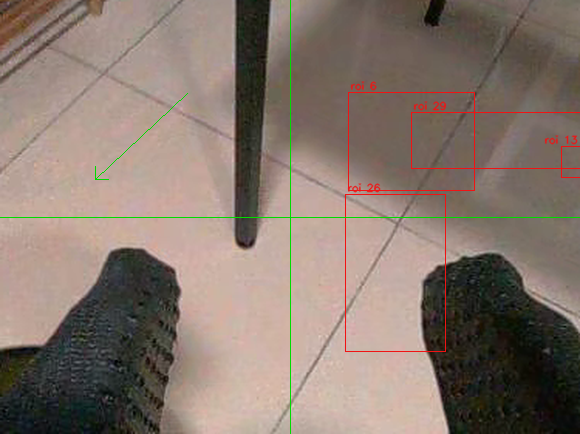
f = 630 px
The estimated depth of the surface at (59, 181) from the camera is 875 mm.
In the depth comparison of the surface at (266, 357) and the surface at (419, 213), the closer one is the surface at (266, 357).
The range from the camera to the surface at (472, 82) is 1033 mm.
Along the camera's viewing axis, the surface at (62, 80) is 963 mm out.
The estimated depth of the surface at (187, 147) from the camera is 916 mm.
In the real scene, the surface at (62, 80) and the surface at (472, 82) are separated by 659 mm, point to point.
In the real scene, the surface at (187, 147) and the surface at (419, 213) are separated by 352 mm, point to point.
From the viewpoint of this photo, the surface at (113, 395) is 64 mm away.
